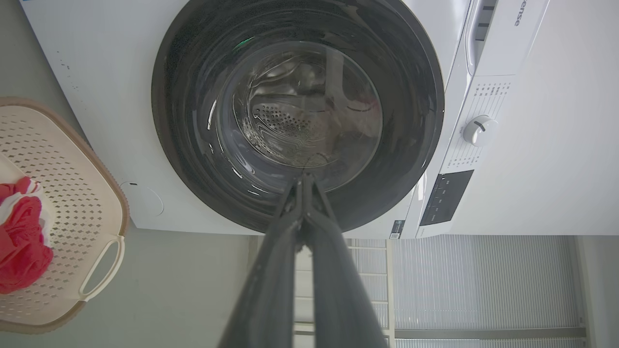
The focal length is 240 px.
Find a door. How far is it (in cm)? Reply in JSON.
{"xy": [193, 121], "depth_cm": 42.4}
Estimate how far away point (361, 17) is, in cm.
32.5
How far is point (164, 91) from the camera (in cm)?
39.1
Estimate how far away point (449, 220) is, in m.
0.59
